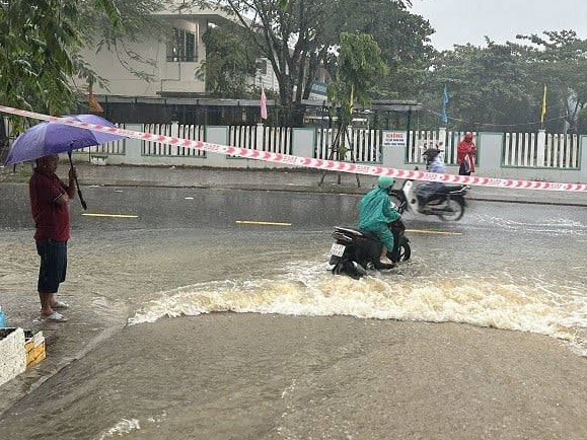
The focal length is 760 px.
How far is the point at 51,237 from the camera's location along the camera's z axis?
6.58m

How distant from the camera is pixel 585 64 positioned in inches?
1987

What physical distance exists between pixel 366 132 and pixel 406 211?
10.7m

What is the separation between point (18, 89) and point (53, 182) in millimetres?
1850

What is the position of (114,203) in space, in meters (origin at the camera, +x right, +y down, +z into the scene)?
(-3.78, -0.36, 15.93)

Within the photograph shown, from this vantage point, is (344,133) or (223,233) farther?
(344,133)

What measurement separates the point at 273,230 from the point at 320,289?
4.58 metres

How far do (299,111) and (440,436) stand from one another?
78.0 feet

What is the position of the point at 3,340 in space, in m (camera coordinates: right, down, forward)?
(-1.83, 0.75, 4.83)

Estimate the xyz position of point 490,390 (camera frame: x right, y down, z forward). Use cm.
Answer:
(122, 106, 482)

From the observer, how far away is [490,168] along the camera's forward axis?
77.5ft

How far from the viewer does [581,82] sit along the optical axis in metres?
50.1

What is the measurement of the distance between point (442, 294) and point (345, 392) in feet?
11.4

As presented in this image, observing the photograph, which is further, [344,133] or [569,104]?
[569,104]

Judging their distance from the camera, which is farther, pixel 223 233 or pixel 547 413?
pixel 223 233

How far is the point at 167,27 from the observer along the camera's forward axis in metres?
31.6

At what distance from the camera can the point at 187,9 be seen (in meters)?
31.5

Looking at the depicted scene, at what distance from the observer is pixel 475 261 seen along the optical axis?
1026cm

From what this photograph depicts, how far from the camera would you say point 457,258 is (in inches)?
411

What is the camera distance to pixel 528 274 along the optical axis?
9474 millimetres

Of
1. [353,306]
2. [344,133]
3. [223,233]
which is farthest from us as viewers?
[344,133]

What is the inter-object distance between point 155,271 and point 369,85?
13.9 m

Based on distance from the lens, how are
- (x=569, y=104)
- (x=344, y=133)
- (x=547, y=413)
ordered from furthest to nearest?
(x=569, y=104) → (x=344, y=133) → (x=547, y=413)
